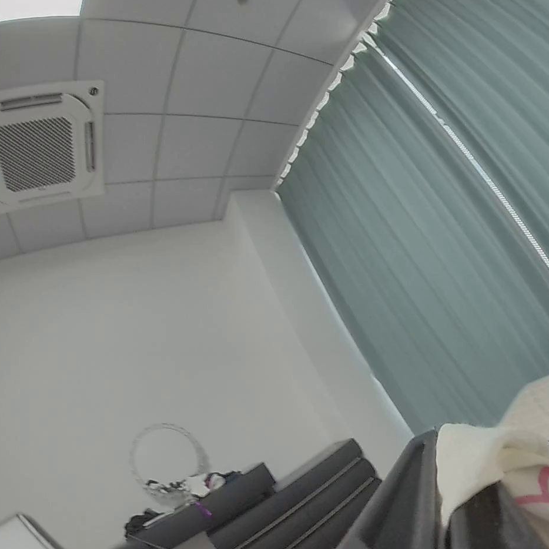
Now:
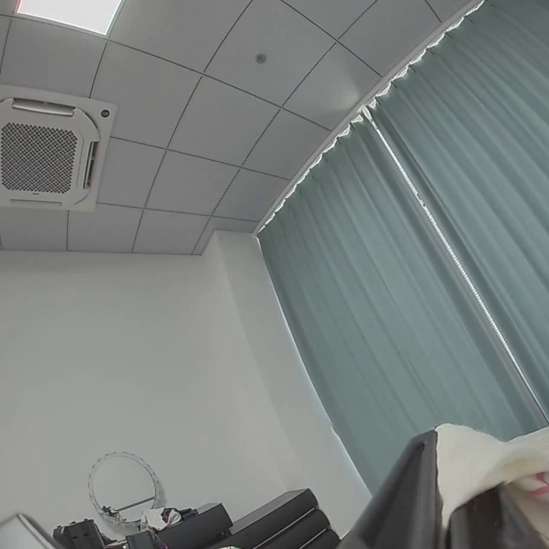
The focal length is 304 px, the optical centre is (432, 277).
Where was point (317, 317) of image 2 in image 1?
[346, 263]
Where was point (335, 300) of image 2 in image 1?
[361, 242]
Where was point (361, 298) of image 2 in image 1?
[387, 234]
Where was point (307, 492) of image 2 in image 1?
[351, 442]
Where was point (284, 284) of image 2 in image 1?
[308, 234]
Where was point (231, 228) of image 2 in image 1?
[247, 186]
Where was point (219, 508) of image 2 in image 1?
[261, 467]
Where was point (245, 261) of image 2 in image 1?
[266, 217]
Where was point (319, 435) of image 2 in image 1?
[360, 384]
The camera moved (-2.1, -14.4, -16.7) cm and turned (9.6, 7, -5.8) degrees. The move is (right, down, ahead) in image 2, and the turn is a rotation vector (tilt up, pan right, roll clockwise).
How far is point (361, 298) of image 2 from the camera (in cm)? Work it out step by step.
Match in image 1: (387, 234)
Lens distortion: small
Corrected for the turn = (387, 234) rotated by (-9.6, -7, 5.8) degrees = (351, 278)
Parallax in y = 278 - 298 = -20 px
Pixels from centre = 278 - 277 = 1 px
Depth = (focal length × move down - pixels from centre × move ahead) / parallax = (304 × (-14.4) - 1 × (-16.7)) / (-20) = (-4377.6 - (-16.7)) / (-20) = -4360.9 / (-20) = 218.0 cm
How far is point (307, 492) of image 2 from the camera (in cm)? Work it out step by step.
Match in image 1: (351, 442)
Lens distortion: too large to triangulate
Estimated depth ≈ 188.6 cm
